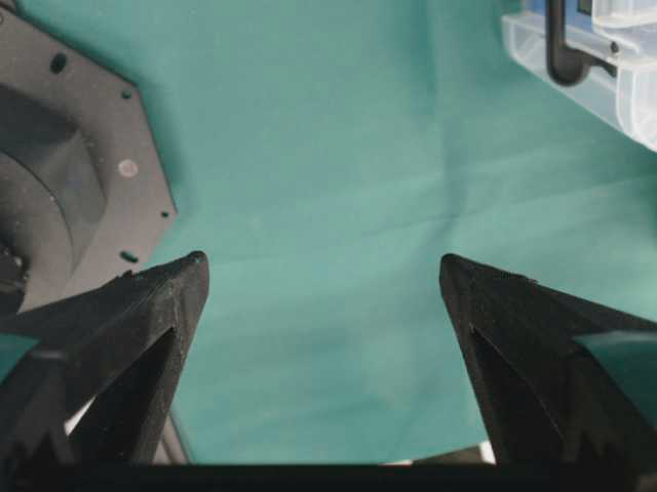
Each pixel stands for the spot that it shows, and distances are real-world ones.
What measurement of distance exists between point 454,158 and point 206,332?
21.8 cm

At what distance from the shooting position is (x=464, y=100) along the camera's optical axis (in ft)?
1.395

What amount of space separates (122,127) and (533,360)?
0.339m

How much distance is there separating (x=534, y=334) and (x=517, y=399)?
0.031m

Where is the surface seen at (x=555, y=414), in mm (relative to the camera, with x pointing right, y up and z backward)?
(36, -26, -98)

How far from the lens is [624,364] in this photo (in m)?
0.091

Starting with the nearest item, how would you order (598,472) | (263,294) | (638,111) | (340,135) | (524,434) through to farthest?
(598,472)
(524,434)
(638,111)
(340,135)
(263,294)

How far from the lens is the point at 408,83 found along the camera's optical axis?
415 millimetres

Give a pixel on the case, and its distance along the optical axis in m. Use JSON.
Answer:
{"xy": [575, 68], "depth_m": 0.317}

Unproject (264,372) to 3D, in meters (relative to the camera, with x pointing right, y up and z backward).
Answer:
(-0.042, -0.102, -0.510)

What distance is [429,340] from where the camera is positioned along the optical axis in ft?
1.690

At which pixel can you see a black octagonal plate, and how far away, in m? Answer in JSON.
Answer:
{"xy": [71, 173], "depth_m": 0.399}

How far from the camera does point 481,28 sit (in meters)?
0.405

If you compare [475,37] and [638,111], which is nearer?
[638,111]

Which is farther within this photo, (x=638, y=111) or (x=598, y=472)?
(x=638, y=111)

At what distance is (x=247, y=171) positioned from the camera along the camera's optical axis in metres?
0.429

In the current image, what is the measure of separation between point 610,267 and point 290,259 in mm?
248

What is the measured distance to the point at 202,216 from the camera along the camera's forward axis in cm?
44.0

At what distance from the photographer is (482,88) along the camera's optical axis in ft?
1.388
